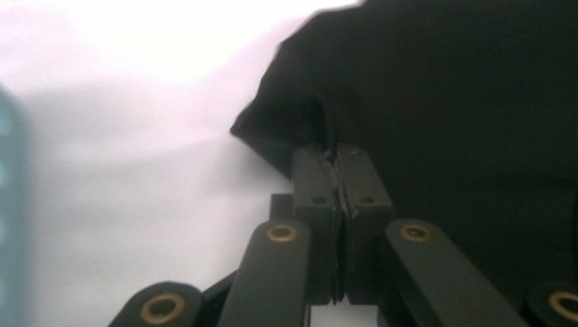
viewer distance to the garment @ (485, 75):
14.9 cm.
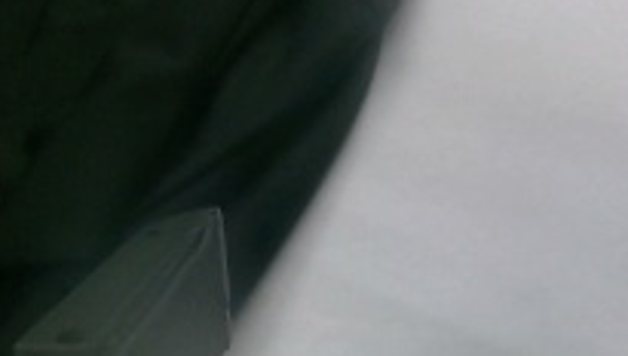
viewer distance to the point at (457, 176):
16.4 cm.
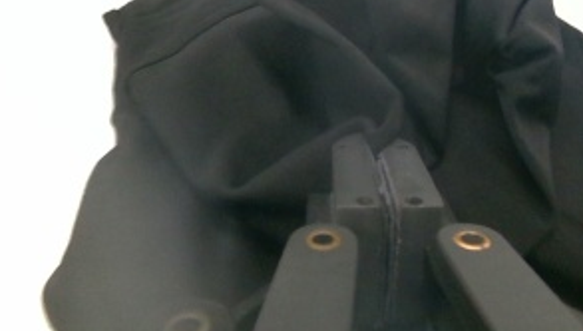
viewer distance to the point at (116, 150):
17.6 cm.
